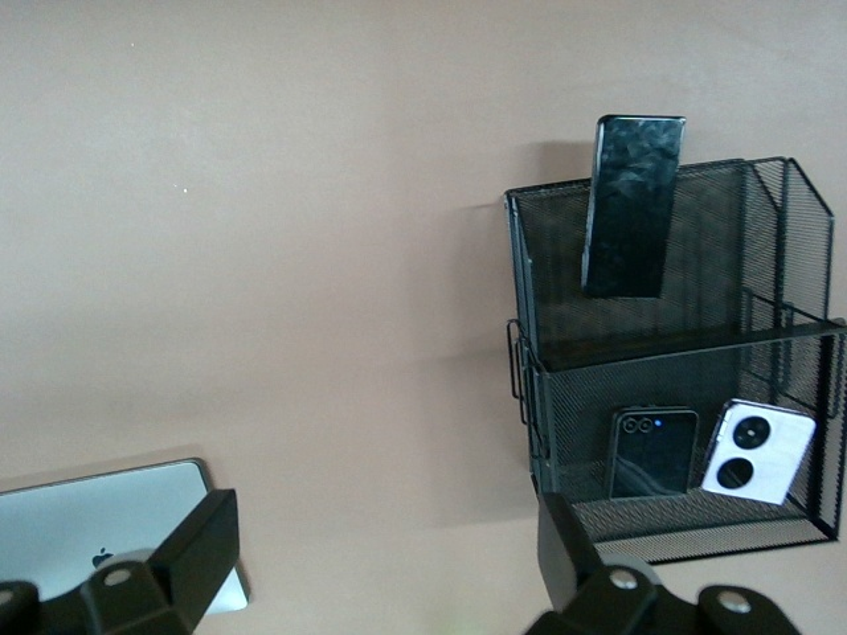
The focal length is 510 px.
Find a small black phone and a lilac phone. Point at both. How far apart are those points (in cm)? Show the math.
Small black phone: pixel (653, 453), depth ~ 45.9 cm
Lilac phone: pixel (753, 453), depth ~ 44.3 cm
Gap across the image ~ 8.2 cm
Depth gap = 45.9 - 44.3 = 1.6 cm
Distance = sqrt(gap across the image**2 + depth gap**2) = sqrt(8.2**2 + 1.6**2) = 8.4 cm
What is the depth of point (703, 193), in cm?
51.2
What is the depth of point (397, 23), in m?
0.472
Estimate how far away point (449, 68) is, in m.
0.482
